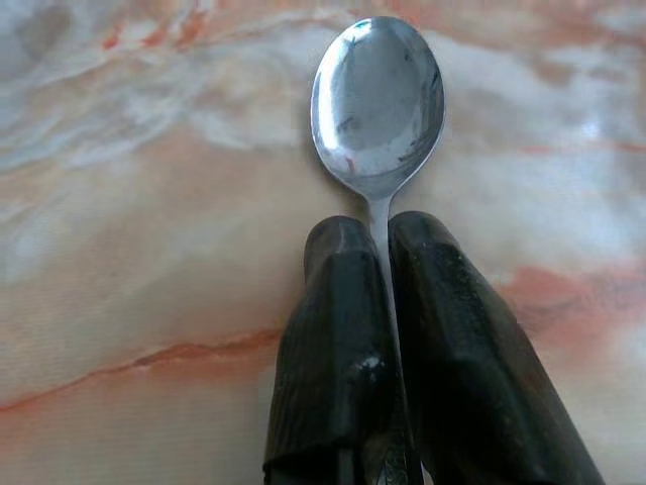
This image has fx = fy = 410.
What's the camera depth reading for the metal spoon located at (379, 101)? About 13.5 centimeters.
Check which of the surface at (246, 78) and the surface at (501, 209) is farther from the camera. The surface at (246, 78) is further.
Guess how far the surface at (333, 148) is from the lens. The camera is 13.7 centimeters from the surface at (333, 148).
What's the z-distance of the surface at (390, 128) from the camera? Depth: 13.3 centimeters.
How distant is the surface at (501, 209) from the metal spoon located at (379, 101)? About 5.3 centimeters apart.
What distance separates the surface at (564, 265) from the surface at (246, 78)? It comes to 13.2 centimeters.
